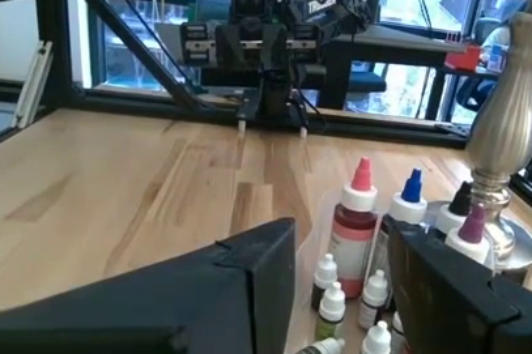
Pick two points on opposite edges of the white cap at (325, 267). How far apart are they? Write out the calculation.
Actual size: about 2.4 cm
Edges: (325, 254), (325, 288)
Apparent size = 288 - 254 = 34 px
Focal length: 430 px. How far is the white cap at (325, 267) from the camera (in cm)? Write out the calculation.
Depth = focal length * actual size / apparent size = 430 * 2.4 / 34 = 30.4 cm
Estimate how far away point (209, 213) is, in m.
0.456
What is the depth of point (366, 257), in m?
0.332
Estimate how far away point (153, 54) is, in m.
0.688
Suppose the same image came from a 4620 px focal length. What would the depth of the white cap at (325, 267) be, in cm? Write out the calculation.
Depth = focal length * actual size / apparent size = 4620 * 2.4 / 34 = 326.1 cm
